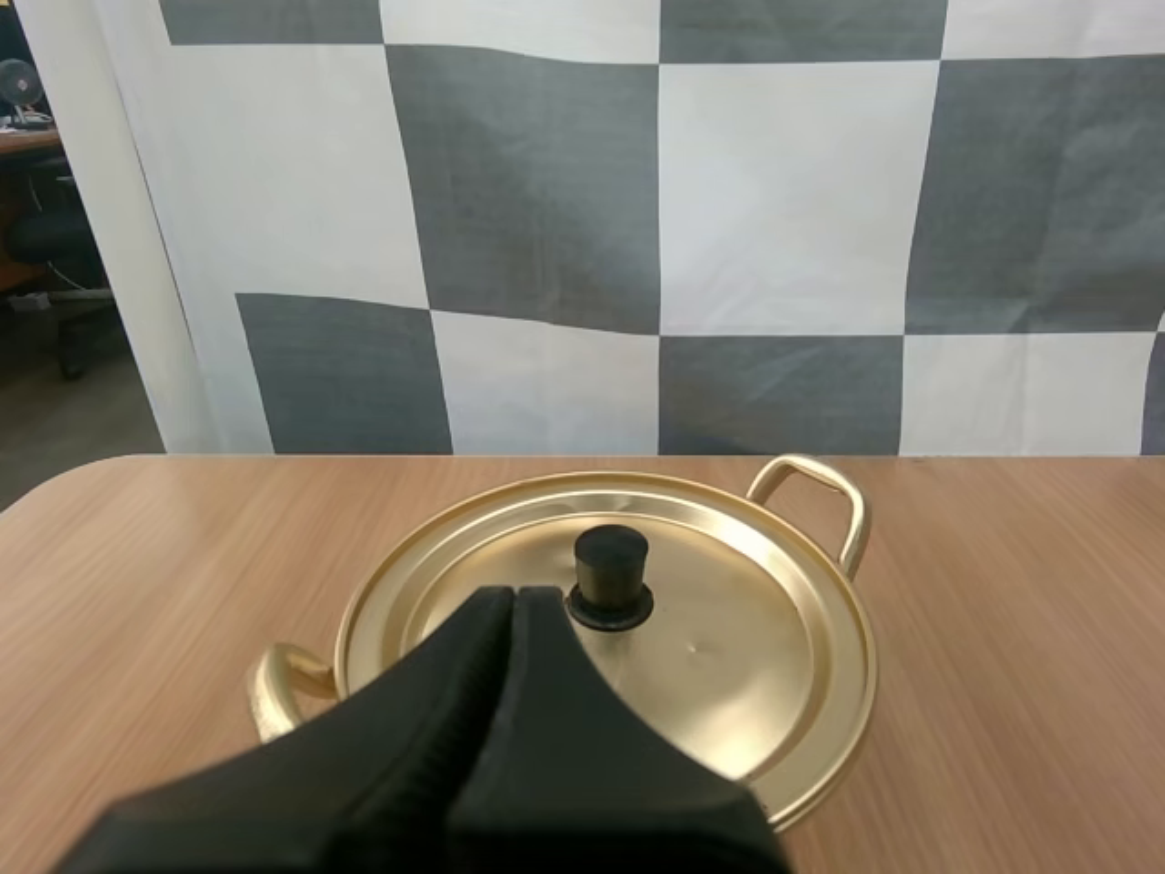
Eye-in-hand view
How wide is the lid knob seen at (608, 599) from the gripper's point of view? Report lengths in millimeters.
~20 mm.
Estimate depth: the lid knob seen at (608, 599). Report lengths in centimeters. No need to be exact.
~22 cm.
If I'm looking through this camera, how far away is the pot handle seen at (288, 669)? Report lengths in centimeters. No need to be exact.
~19 cm.
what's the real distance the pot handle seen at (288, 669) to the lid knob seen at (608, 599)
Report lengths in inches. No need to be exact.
~4 in.
